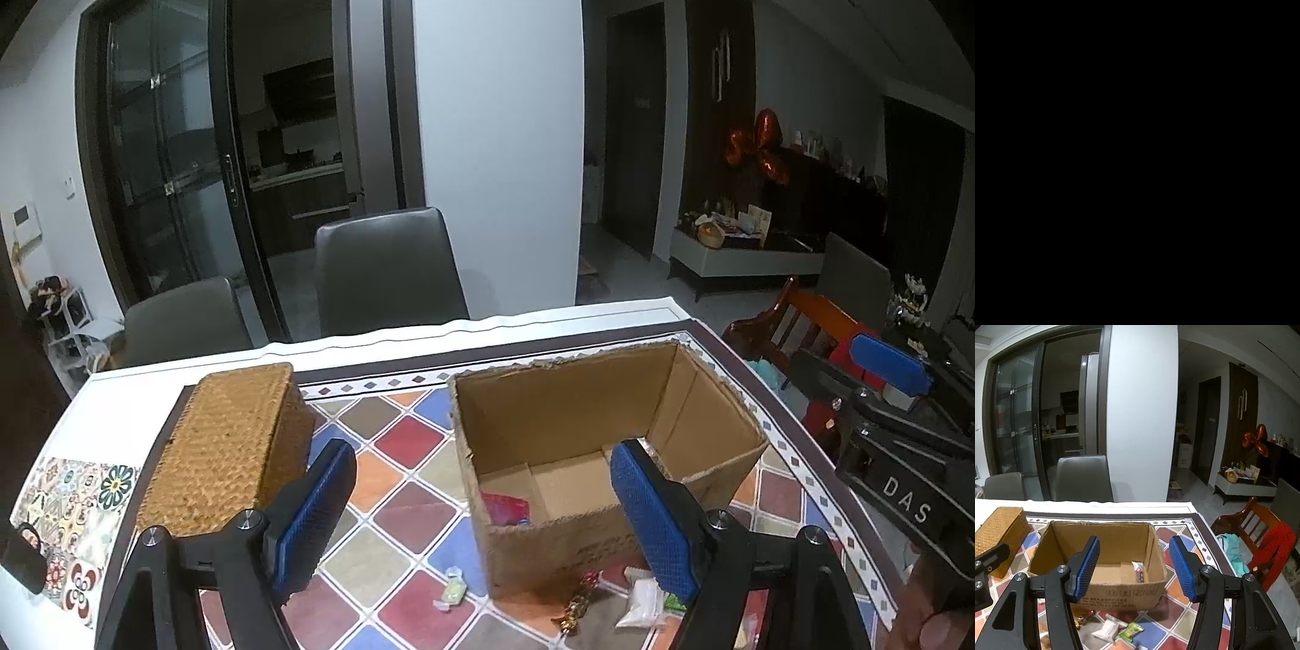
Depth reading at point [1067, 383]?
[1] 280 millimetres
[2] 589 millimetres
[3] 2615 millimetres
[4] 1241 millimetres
[3] 2615 millimetres
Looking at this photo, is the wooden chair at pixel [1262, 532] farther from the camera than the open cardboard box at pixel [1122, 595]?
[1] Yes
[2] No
[1] Yes
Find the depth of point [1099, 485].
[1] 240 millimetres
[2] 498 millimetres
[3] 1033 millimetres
[3] 1033 millimetres
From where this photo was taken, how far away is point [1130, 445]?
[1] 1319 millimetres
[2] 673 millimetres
[1] 1319 millimetres
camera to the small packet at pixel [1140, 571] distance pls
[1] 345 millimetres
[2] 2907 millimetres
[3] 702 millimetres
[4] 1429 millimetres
[1] 345 millimetres
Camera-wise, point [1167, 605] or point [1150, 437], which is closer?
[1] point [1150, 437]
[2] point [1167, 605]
[2] point [1167, 605]
